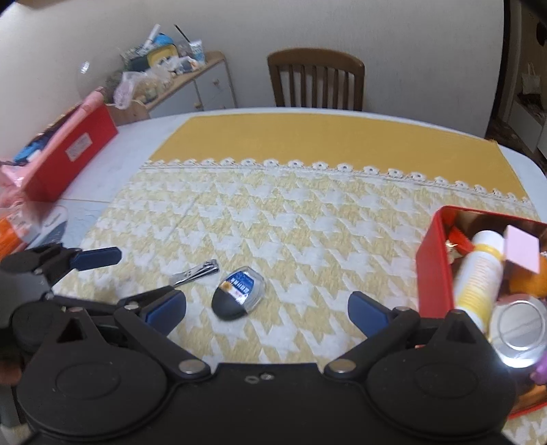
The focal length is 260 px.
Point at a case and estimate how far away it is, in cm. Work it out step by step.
Position in the image: (238, 290)
Endpoints: (216, 316), (259, 274)
Size in pixels = √((259 - 216)² + (316 - 274)²) = 60 px
True size ≈ 5.5 cm
Distance from the camera = focal length · true size / size in pixels = 260 · 5.5 / 60 = 23.8 cm
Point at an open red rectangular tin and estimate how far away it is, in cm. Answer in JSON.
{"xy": [432, 264], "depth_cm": 17.9}
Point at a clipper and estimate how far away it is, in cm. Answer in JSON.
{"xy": [194, 272], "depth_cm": 25.5}
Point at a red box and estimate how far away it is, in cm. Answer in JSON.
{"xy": [74, 153], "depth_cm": 46.5}
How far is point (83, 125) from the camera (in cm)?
46.6
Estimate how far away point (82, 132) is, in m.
0.471
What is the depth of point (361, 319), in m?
0.115
